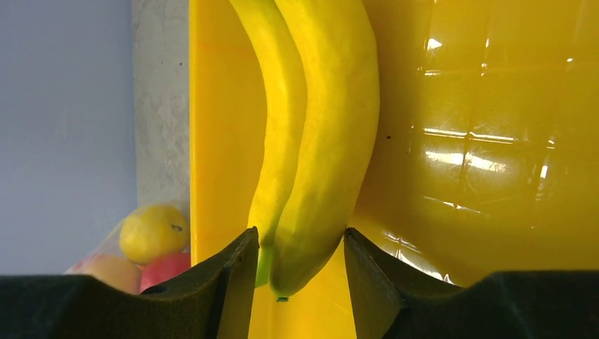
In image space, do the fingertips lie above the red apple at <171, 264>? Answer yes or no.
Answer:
Yes.
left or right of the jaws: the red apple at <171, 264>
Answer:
Left.
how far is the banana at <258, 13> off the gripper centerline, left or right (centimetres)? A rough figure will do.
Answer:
Left: 2 centimetres.
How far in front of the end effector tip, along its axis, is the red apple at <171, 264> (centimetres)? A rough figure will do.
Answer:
8 centimetres.
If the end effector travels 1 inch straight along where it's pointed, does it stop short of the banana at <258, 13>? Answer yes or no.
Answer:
Yes.
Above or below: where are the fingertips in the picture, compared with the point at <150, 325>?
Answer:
Above.
